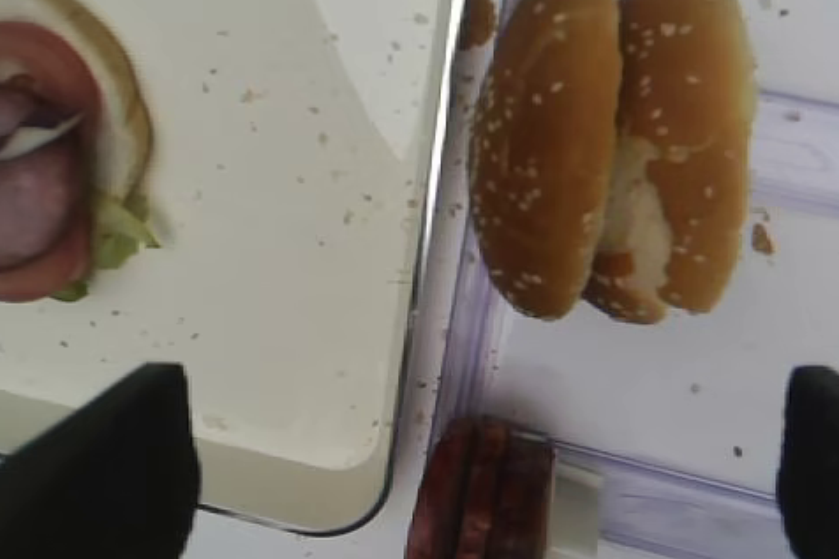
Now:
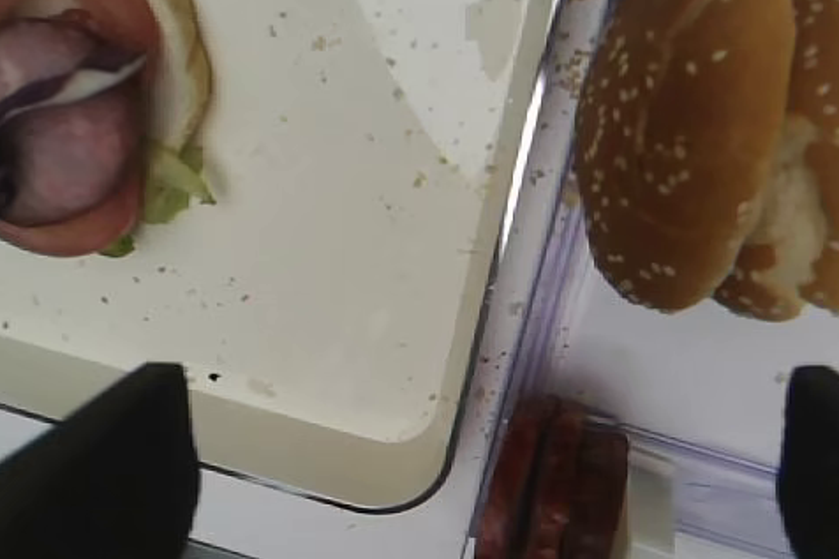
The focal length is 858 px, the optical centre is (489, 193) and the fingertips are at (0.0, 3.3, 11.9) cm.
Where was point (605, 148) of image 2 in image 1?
[480, 174]
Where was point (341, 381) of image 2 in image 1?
[288, 412]
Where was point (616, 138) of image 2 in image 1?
[486, 164]
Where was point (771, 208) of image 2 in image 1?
[627, 221]
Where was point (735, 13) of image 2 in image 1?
[570, 50]
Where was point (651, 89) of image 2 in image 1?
[510, 119]
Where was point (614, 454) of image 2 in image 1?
[537, 464]
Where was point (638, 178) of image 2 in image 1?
[505, 198]
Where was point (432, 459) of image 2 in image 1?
[373, 481]
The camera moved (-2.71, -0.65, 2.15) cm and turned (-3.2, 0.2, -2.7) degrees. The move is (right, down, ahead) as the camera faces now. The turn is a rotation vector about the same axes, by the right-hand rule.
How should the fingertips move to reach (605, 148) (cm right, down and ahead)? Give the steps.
Match in image 1: (480, 174)
Lens distortion: small
With the camera's turn undone = (480, 174) rotated by (3.2, -0.2, 2.7) degrees = (479, 125)
Shift in x = 479 - 605 = -126 px
Pixels from centre = 479 - 489 = -10 px
Depth = (focal length * move right - pixels from centre * move ahead) / shift = (858 * (-2.71) - (-10) * 2.15) / (-126) = (-2325.18 - (-21.5)) / (-126) = -2303.68 / (-126) = 18.3 cm
Right of the camera = (x - centre x) * depth / focal length = (605 - 489) * 18.3 / 858 = 2.5 cm
Down from the camera = (y - centre y) * depth / focal length = (148 - 193) * 18.3 / 858 = -1.0 cm
Offset = (right, down, depth) - fingertips = (2.5, -1.0, 18.3) - (0.0, 3.3, 11.9) = (2.5, -4.3, 6.4) cm
If I closed now, would that point be between the fingertips? no
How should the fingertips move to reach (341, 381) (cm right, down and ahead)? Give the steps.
Match in image 1: (288, 412)
Lens distortion: small
With the camera's turn undone = (288, 412) rotated by (3.2, -0.2, 2.7) degrees = (278, 352)
Shift in x = 278 - 341 = -63 px
Pixels from centre = 278 - 489 = -211 px
Depth = (focal length * move right - pixels from centre * move ahead) / shift = (858 * (-2.71) - (-211) * 2.15) / (-63) = (-2325.18 - (-453.65)) / (-63) = -1871.53 / (-63) = 29.7 cm
Right of the camera = (x - centre x) * depth / focal length = (341 - 489) * 29.7 / 858 = -5.1 cm
Down from the camera = (y - centre y) * depth / focal length = (381 - 193) * 29.7 / 858 = 6.5 cm
Offset = (right, down, depth) - fingertips = (-5.1, 6.5, 29.7) - (0.0, 3.3, 11.9) = (-5.1, 3.2, 17.8) cm
If I closed now, would that point be between the fingertips? no
